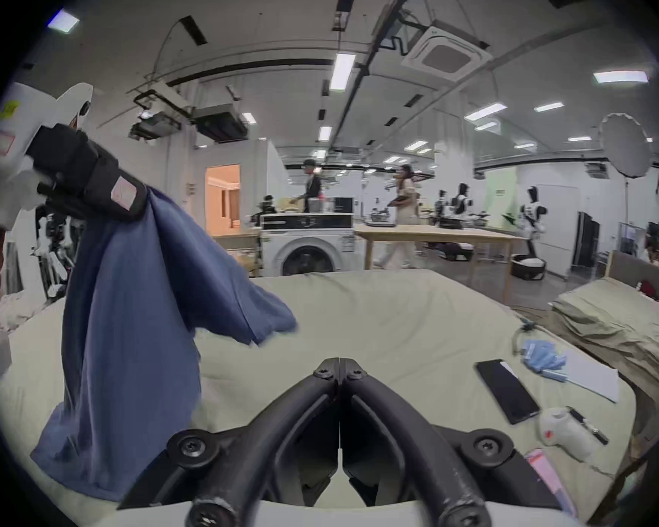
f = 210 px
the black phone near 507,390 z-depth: 0.8 ft
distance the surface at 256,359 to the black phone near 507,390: 1.6 ft
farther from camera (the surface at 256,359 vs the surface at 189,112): The surface at 189,112
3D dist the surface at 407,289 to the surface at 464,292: 0.8 ft
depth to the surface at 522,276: 8.0 ft
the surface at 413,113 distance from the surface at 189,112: 26.3 ft
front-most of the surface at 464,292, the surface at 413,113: The surface at 464,292
